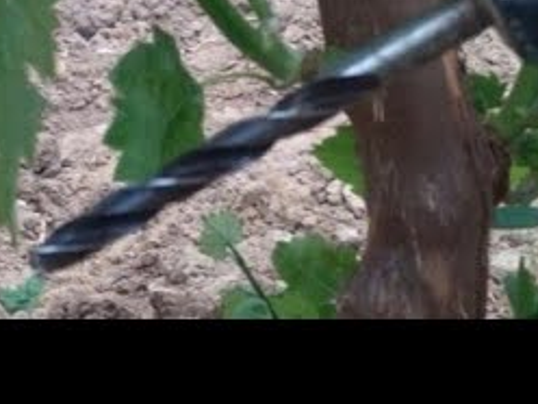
Question: The point at <170, 133> is it farther from camera than the spiral flute on drill bit near <265, 129>? True or false?
Answer: True.

Question: Depth reading at the point at <495, 153>?
Answer: 613 millimetres.

Question: Which sits in front relative to the camera, the point at <413, 283> or the point at <92, 287>?
Answer: The point at <413, 283>.

